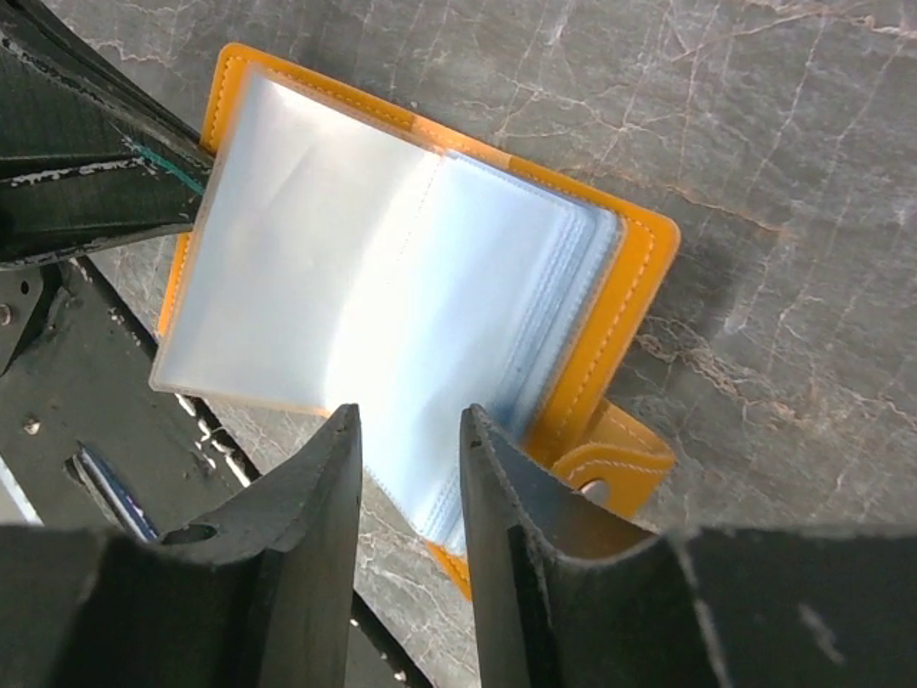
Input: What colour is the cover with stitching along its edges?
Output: The stitched cover is yellow-orange.
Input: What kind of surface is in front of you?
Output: A grey, stone-look surface with pale veins
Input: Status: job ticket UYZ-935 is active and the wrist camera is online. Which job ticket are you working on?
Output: The active job ticket is UYZ-935.
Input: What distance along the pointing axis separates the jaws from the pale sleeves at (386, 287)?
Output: About 4.6 cm
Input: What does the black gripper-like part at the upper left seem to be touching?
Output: It seems to be touching the edge of a translucent plastic page.
